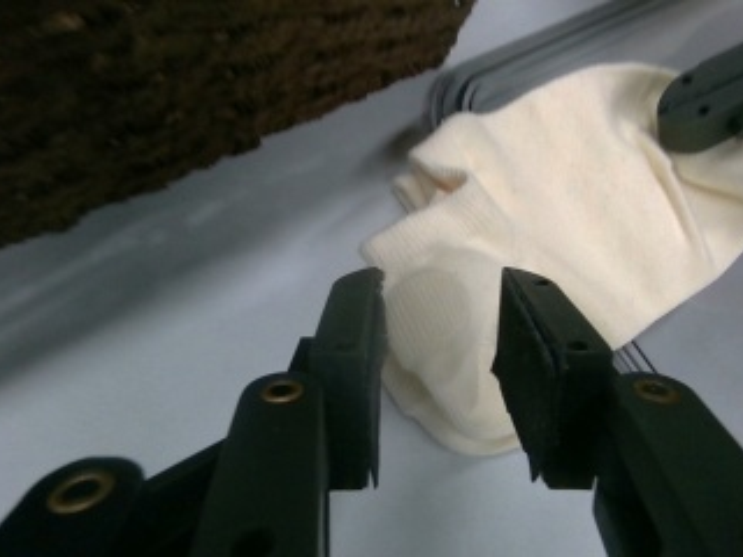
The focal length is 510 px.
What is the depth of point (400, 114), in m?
0.17
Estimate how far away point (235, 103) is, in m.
0.13
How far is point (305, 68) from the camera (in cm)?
13.6
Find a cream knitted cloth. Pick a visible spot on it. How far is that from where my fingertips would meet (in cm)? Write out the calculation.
Where the fingertips would meet: pixel (436, 312), depth ≈ 11.4 cm
Cream knitted cloth: pixel (544, 189), depth ≈ 14.0 cm
Forward = object depth - fingertip depth = 14.0 - 11.4 = 2.6 cm
Right of the fingertips ≈ 3.2 cm
Down from the fingertips ≈ -3.2 cm
Distance = sqrt(forward^2 + right^2 + down^2) = sqrt(2.6^2 + 3.2^2 + (-3.2)^2) = 5.2 cm
